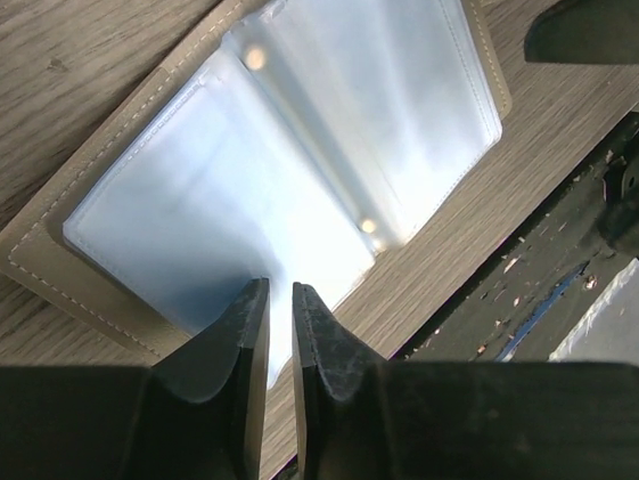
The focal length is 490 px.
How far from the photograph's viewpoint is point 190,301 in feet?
0.430

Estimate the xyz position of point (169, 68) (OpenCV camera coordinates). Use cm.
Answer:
(-3.7, -4.2, 11.7)

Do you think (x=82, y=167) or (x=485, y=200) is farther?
(x=485, y=200)

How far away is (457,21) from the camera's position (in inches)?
6.29

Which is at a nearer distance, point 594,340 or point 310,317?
point 310,317

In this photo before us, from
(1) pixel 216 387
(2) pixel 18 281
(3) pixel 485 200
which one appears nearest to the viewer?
(1) pixel 216 387

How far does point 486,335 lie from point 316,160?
16.9cm

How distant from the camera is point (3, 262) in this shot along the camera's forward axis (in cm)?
10.8

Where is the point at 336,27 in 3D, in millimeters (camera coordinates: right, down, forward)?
(4, -58, 133)

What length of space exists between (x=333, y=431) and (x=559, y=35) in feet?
0.452

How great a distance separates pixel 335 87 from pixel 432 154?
0.165 ft

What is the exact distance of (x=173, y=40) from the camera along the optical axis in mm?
118

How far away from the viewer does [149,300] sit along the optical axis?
12.3 centimetres

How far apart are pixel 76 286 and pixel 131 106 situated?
46mm

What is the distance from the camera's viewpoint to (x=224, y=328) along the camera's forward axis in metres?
0.102

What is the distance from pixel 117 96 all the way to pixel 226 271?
5.4 cm

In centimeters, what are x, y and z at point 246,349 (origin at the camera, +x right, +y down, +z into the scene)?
(-1.4, 2.0, 9.2)

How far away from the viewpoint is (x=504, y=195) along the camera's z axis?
0.235m

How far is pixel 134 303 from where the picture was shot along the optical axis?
0.130 metres

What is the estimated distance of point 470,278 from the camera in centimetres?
24.6

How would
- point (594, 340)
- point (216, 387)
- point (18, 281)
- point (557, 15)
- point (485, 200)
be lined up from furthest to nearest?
1. point (594, 340)
2. point (485, 200)
3. point (557, 15)
4. point (18, 281)
5. point (216, 387)

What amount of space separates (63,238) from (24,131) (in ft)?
0.084
